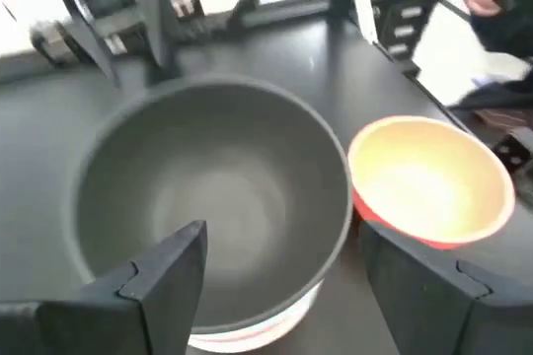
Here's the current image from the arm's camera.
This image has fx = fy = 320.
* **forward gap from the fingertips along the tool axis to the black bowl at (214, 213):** 9.7 cm
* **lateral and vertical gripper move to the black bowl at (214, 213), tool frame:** 3.8 cm to the left and 3.9 cm down
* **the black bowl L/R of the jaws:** Left
